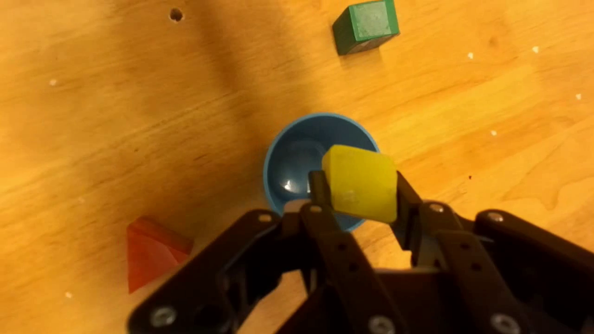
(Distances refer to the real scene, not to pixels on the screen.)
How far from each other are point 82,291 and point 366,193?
251mm

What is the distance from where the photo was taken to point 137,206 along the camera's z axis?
10.91 inches

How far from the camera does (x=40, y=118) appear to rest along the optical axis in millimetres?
263

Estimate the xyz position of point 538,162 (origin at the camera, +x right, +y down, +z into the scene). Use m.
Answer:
(0.245, -0.006, 0.348)

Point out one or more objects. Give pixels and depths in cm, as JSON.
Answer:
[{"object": "yellow block", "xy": [364, 183], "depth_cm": 15.0}]

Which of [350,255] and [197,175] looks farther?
[197,175]

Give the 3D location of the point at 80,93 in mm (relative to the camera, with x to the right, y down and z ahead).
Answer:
(-171, -59, 268)

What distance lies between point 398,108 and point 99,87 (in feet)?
0.838

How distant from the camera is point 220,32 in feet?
0.939

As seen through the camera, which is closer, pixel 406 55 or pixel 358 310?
pixel 358 310

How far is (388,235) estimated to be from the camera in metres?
0.319

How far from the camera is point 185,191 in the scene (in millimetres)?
284

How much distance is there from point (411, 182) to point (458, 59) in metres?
0.128

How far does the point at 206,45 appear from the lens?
285 millimetres

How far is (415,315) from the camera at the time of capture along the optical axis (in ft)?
0.264

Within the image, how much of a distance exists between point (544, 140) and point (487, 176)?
7.5cm

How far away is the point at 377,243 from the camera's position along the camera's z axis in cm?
31.7
